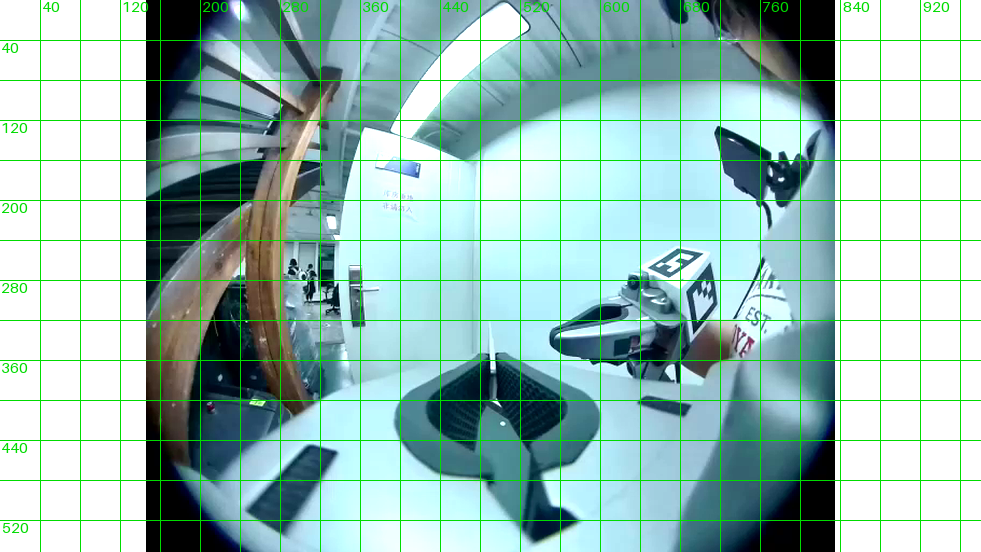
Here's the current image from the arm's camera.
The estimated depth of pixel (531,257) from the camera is 93.0 centimetres.
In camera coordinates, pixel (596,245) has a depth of 69.4 centimetres.
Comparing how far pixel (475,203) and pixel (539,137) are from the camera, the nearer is pixel (539,137).
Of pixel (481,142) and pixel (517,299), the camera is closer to pixel (517,299).
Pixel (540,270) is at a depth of 89.7 centimetres.
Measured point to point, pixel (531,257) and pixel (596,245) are 35.8 centimetres apart.
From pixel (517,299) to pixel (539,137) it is 106.4 centimetres.
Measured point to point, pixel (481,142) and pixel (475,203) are 57.9 centimetres apart.
